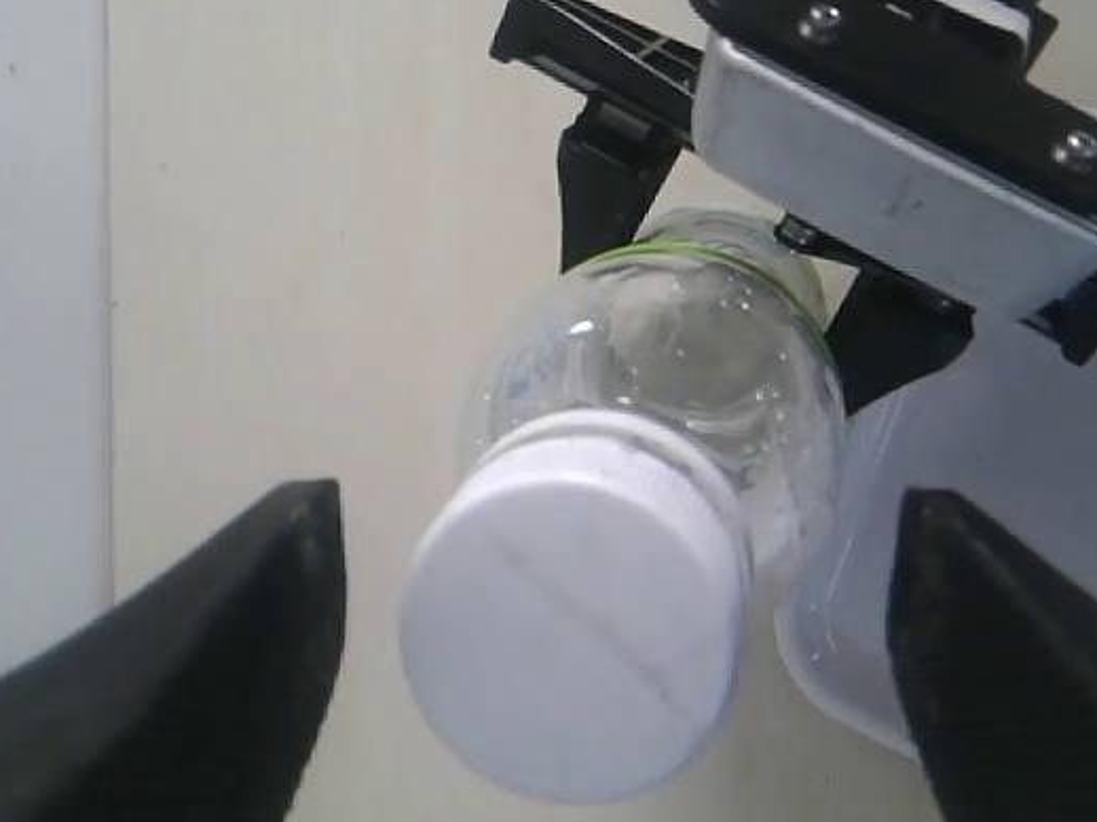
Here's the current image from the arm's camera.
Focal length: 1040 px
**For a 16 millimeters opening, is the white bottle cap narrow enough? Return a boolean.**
false

